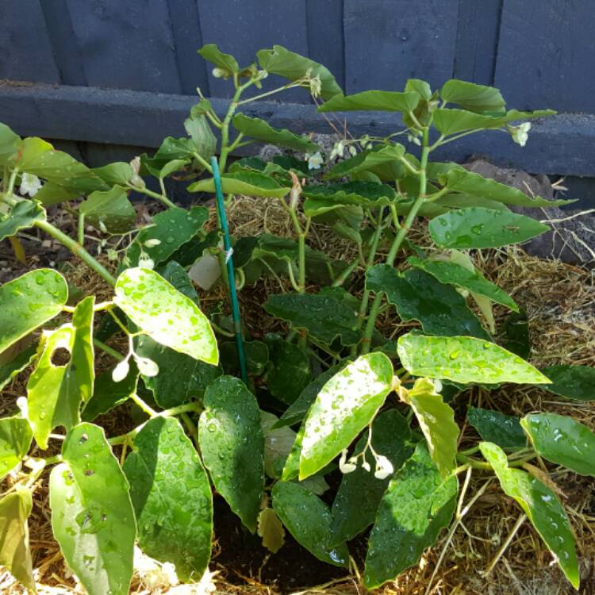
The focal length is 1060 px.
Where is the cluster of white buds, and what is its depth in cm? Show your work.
Position in the image: (379, 459)
Edges: (340, 457), (392, 465)
Size in the image = √((392 - 340)² + (465 - 457)²) = 53 px
Actual size ≈ 5.8 cm
Depth = focal length × actual size / size in the image = 1060 × 5.8 / 53 = 116.0 cm
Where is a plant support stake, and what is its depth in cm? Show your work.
Position in the image: (230, 270)
Edges: (214, 157), (246, 384)
Size in the image = √((246 - 214)² + (384 - 157)²) = 229 px
Actual size ≈ 31.2 cm
Depth = focal length × actual size / size in the image = 1060 × 31.2 / 229 = 144.4 cm
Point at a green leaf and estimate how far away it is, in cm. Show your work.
Position in the image: (170, 498)
Edges: (154, 419), (189, 579)
Size in the image = √((189 - 154)² + (579 - 419)²) = 164 px
Actual size ≈ 19.9 cm
Depth = focal length × actual size / size in the image = 1060 × 19.9 / 164 = 128.6 cm
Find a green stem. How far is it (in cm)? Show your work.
Position in the image: (77, 251)
Edges: (38, 220), (115, 282)
Size in the image = √((115 - 38)² + (282 - 220)²) = 99 px
Actual size ≈ 12.9 cm
Depth = focal length × actual size / size in the image = 1060 × 12.9 / 99 = 138.1 cm
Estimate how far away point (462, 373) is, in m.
1.158
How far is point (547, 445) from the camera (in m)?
1.248
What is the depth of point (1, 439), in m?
1.227
